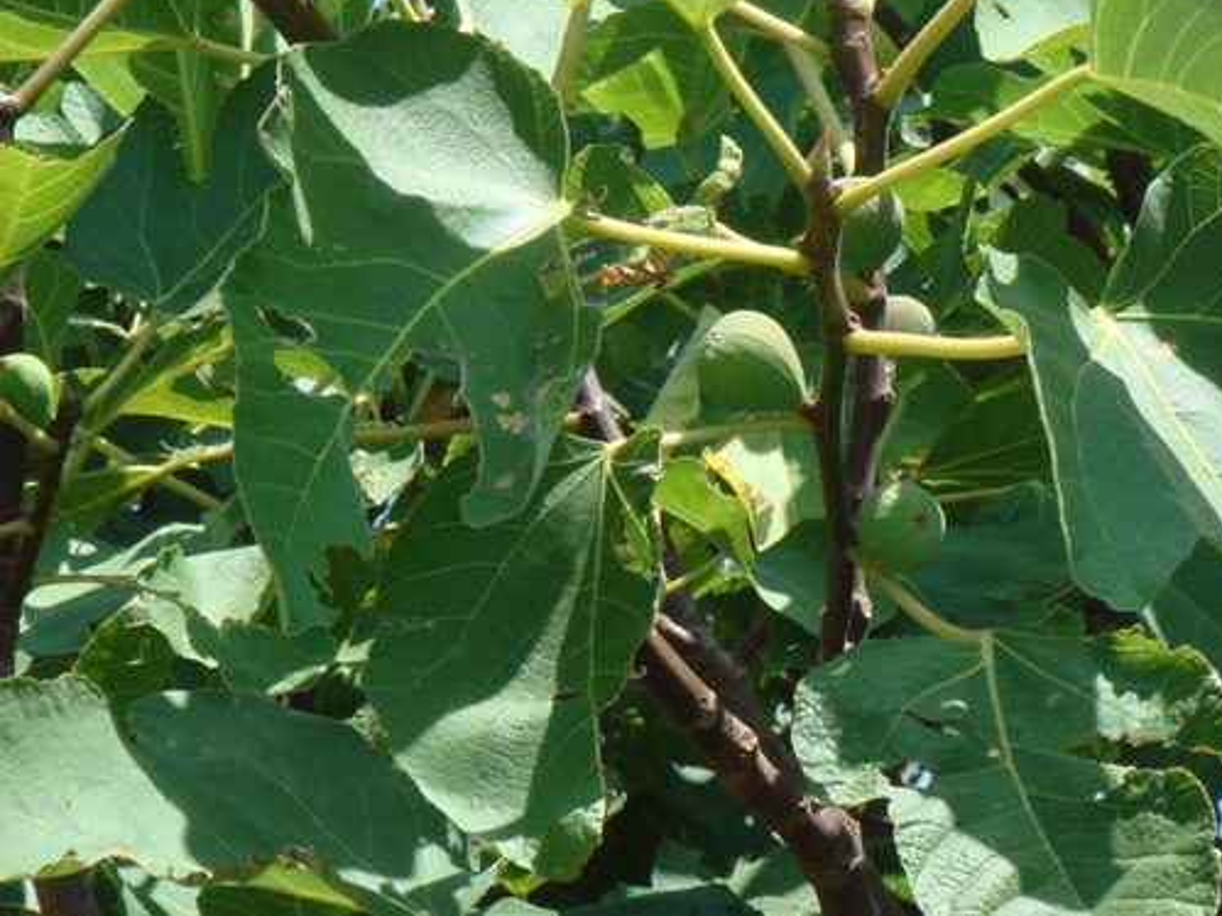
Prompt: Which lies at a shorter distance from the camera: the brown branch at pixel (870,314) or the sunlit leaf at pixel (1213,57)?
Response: The sunlit leaf sits closer.

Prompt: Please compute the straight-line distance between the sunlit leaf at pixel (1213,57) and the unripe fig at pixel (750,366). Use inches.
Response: About 7.7in.

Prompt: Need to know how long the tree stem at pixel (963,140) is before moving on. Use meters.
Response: Looks like 0.092m.

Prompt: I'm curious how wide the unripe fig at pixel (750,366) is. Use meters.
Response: My estimate is 0.034m.

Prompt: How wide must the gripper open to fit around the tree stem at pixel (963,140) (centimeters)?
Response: Looks like 0.6cm.

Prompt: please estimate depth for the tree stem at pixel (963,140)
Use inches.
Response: I'd say 30.0in.

